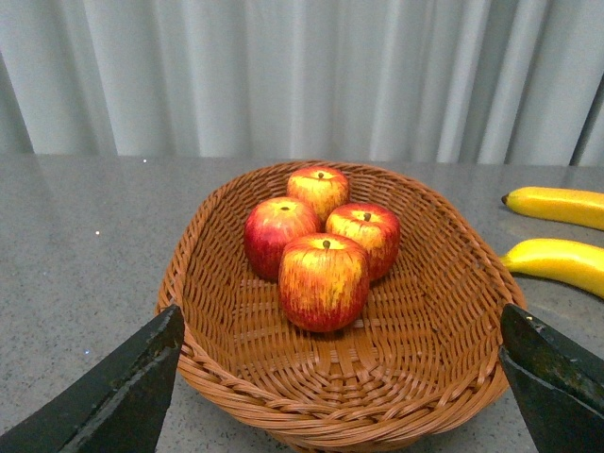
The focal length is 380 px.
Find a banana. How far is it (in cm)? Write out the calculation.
Location: (576, 207)
Edges: (551, 219), (557, 188)
Span in the image = √((557 − 551)² + (219 − 188)²) = 32 px
Actual span ≈ 4.1 cm
Distance from the camera = focal length × actual span ÷ span in the image = 380 × 4.1 ÷ 32 = 48.7 cm
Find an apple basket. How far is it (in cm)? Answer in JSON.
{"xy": [411, 370], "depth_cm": 25.2}
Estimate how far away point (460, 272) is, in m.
0.295
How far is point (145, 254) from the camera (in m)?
0.396
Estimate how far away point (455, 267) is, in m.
0.303
